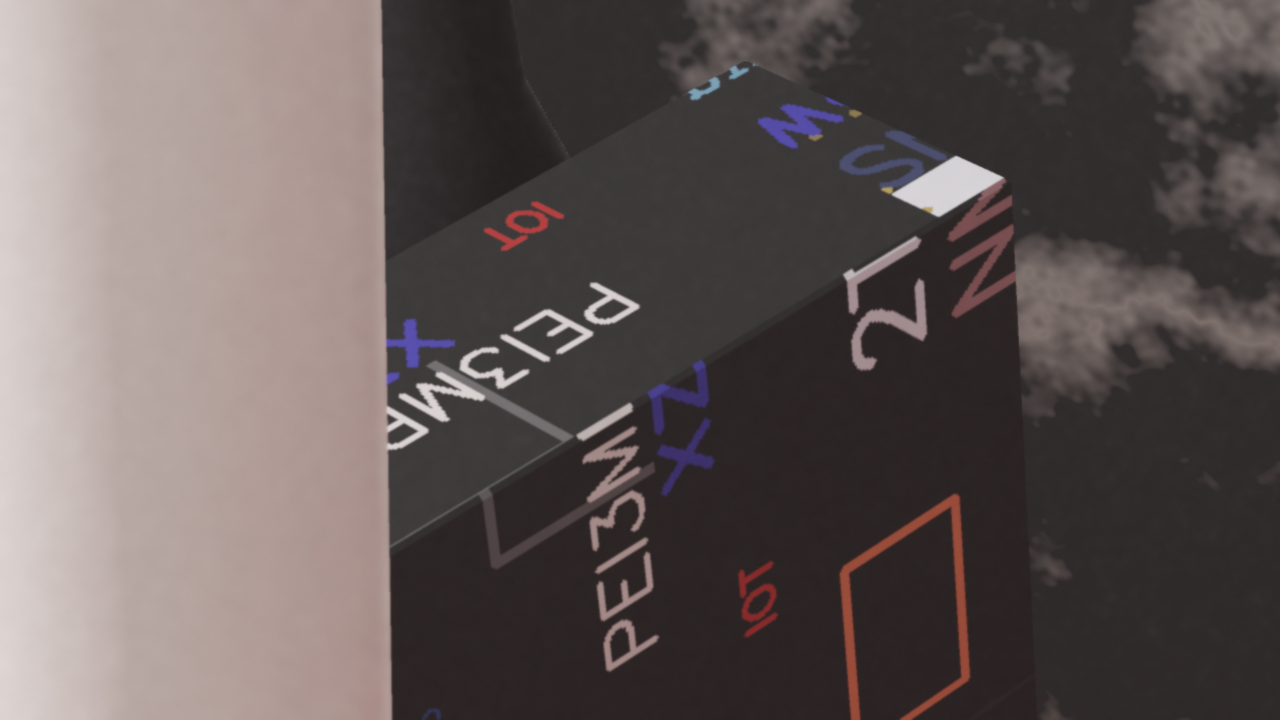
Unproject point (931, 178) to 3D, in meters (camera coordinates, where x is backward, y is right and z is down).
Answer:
(-0.711, 0.045, -0.028)

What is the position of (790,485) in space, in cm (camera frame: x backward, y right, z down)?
(-69.9, 2.3, 1.9)

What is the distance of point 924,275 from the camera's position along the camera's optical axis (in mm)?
703

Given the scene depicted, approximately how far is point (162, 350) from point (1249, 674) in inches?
34.68

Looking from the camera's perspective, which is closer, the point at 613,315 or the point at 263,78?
the point at 263,78

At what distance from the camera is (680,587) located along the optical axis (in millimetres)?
689

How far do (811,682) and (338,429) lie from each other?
9.65 inches

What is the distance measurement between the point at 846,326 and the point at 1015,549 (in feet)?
0.23

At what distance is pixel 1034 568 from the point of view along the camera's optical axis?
1328mm

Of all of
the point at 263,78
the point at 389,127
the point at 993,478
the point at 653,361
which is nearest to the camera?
the point at 263,78

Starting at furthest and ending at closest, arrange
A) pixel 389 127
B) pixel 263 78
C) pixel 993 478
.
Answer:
1. pixel 389 127
2. pixel 993 478
3. pixel 263 78

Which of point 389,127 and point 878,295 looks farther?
point 389,127

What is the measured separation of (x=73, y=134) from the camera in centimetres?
45.9

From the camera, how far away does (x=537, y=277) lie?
2.287 feet

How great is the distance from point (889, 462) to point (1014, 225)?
1.821 feet

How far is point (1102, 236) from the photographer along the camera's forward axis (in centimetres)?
125.3

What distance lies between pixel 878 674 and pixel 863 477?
1.52 inches

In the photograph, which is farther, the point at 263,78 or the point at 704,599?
the point at 704,599

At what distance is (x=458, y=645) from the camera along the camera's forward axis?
0.66 m

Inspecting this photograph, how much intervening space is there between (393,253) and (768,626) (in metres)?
0.14

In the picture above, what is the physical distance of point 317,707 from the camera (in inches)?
19.62

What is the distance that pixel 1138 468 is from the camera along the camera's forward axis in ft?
4.24

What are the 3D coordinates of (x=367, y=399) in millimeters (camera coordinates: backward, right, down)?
(-493, -29, 4)
